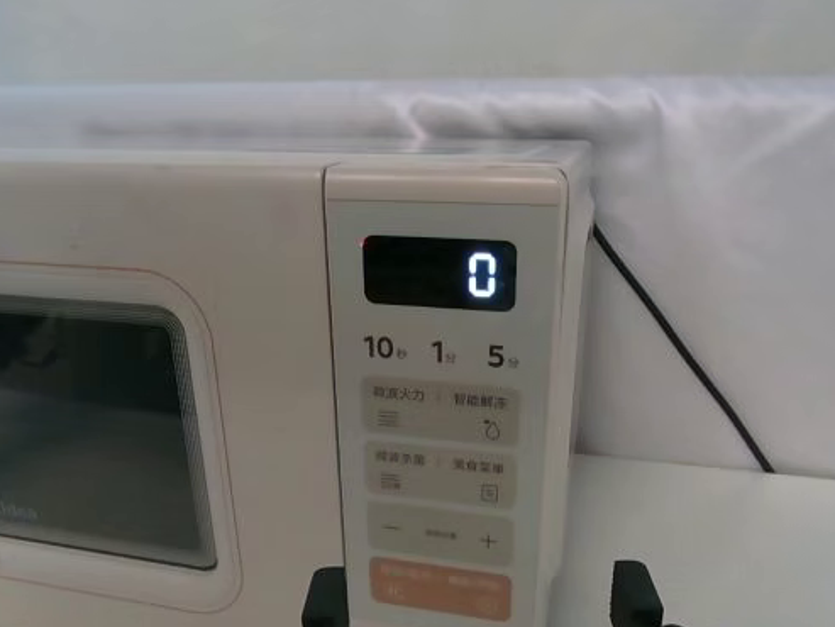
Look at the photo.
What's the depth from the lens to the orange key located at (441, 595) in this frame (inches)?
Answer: about 10.6 inches
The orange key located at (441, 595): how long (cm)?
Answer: about 5.8 centimetres
